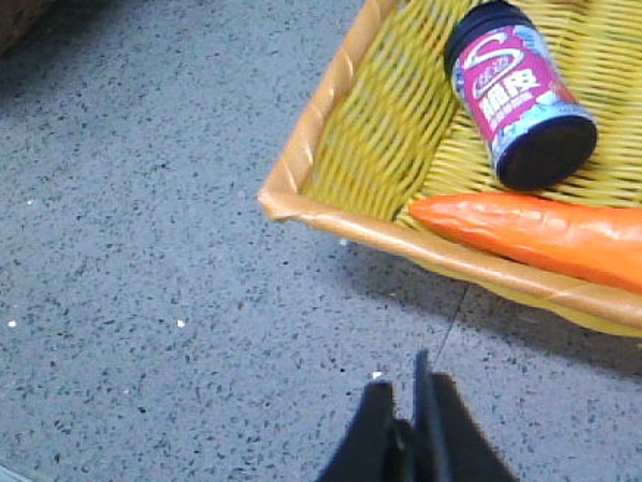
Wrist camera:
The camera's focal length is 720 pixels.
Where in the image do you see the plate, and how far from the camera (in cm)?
This photo doesn't show any plate.
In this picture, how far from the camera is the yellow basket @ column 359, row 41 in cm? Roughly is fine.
Approximately 32 cm.
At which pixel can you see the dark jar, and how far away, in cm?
column 520, row 91, 31 cm
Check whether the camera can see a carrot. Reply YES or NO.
YES.
